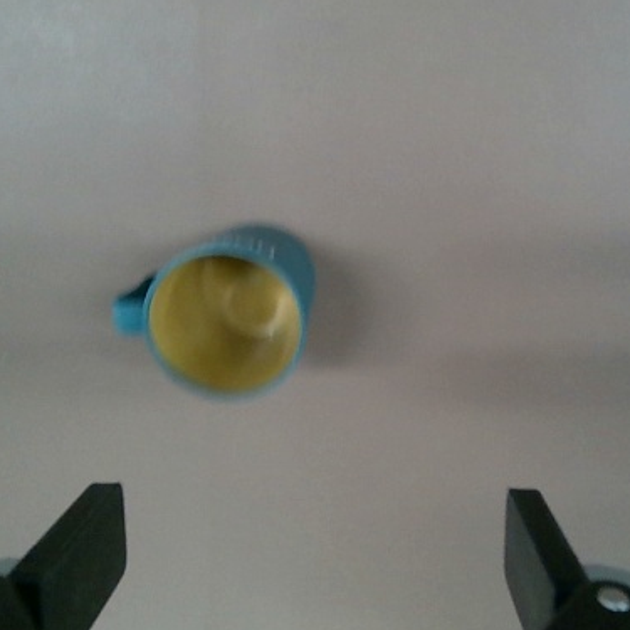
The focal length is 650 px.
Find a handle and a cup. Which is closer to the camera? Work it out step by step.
Handle: at (130, 303), depth ≈ 36.0 cm
Cup: at (219, 316), depth ≈ 42.7 cm
Compare the depths: 36.0 < 42.7
Closer to the camera: handle
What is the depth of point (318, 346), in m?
0.43
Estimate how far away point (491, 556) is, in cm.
46.1
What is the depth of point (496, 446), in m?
0.44
